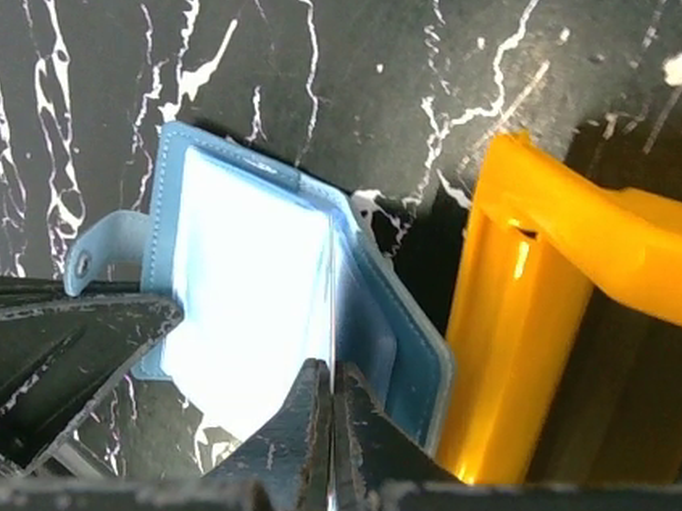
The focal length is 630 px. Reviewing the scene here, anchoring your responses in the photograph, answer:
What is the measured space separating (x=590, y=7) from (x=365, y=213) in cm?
8.1

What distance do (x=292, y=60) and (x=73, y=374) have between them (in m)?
0.136

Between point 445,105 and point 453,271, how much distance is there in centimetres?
4.5

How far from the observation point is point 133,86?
0.240 m

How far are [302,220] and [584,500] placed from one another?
0.545 ft

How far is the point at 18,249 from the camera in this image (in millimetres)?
322

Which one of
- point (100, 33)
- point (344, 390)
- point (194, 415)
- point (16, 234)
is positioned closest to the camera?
point (344, 390)

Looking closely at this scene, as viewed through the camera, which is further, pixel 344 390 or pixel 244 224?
pixel 244 224

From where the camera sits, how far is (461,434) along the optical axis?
145mm

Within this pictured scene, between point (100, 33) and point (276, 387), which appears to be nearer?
point (276, 387)

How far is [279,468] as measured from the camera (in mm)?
83

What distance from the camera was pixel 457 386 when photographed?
0.144m

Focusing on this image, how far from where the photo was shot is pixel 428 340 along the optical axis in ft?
0.468

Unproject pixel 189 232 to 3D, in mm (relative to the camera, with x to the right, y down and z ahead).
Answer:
(-55, -8, 230)

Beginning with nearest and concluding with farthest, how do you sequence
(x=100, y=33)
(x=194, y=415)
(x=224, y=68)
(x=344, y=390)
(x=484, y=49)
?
(x=344, y=390) → (x=484, y=49) → (x=224, y=68) → (x=100, y=33) → (x=194, y=415)

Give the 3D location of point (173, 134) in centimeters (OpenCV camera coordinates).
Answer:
(-5.9, -4.2, 22.4)

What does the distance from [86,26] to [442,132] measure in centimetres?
15.6

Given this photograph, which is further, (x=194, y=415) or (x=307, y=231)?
(x=194, y=415)

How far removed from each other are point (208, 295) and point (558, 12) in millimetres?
147

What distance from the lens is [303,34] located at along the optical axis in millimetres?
190

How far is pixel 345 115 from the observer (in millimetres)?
188

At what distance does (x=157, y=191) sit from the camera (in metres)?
0.229

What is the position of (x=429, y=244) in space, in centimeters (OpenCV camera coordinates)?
(2.5, -0.3, 18.2)
